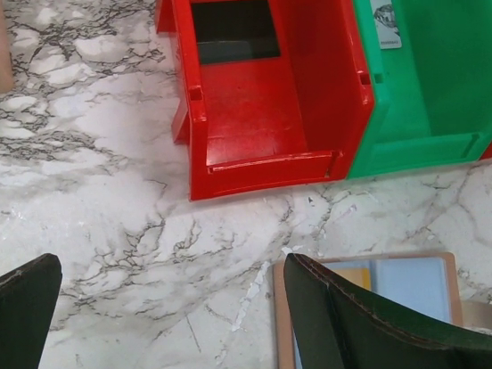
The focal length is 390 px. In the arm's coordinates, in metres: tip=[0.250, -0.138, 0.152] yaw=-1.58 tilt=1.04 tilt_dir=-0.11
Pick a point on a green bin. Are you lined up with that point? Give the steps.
Green bin: at (447, 79)
Going straight down, the gripper lands at: (150, 269)
Gap right in the picture ≈ 0.242 m
Gap up in the picture ≈ 0.154 m
Picture right, in the arm's axes = (cos(yaw), sin(yaw)) = (cos(-1.58), sin(-1.58)) = (-0.009, -1.000)
Picture up, in the arm's axes = (-sin(yaw), cos(yaw)) = (1.000, -0.009)
Move = gap right * picture right + gap up * picture up = 0.242 * (-0.009, -1.000) + 0.154 * (1.000, -0.009) = (0.152, -0.243) m
New position = tip + move = (0.250, -0.138) + (0.152, -0.243) = (0.402, -0.381) m
Distance to move = sqrt(0.152^2 + (-0.243)^2) = 0.287 m
Lined up (within 0.02 m)? 0.287 >= 0.02, so no
